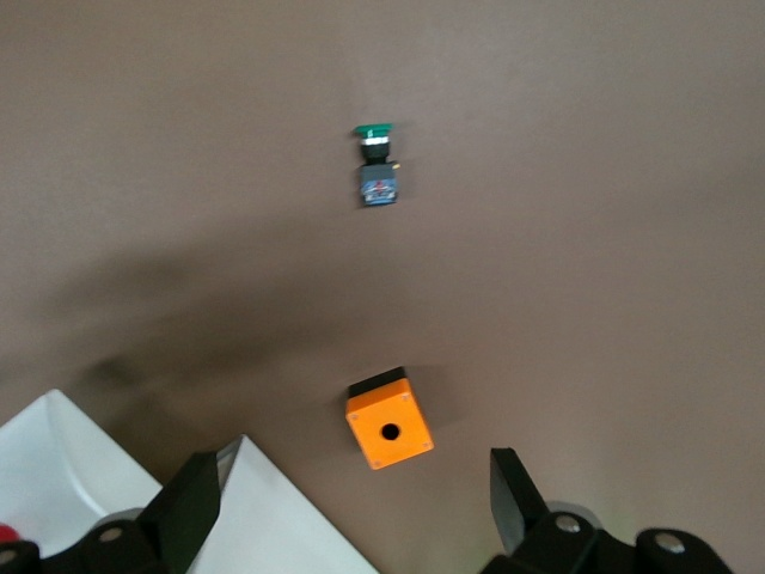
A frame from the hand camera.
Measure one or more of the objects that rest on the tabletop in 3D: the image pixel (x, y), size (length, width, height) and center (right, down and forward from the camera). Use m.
- orange box: [383, 413], [0.082, 0.075, 0.062], [0.007, 0.145, 0.531] m

